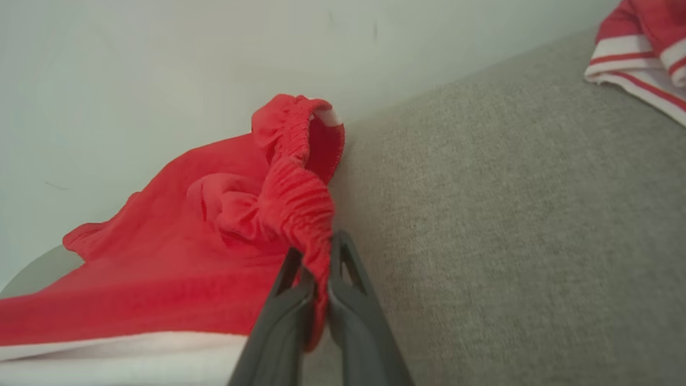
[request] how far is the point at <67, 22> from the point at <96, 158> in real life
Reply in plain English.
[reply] Taking depth into account, the point at <96, 158> and the point at <67, 22> are 0.177 meters apart.
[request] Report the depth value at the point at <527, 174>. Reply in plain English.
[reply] The camera is separated from the point at <527, 174> by 0.143 meters.
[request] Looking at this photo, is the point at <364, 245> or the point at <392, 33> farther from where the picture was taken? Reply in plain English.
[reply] Looking at the point at <364, 245> and the point at <392, 33>, the one further back is the point at <392, 33>.
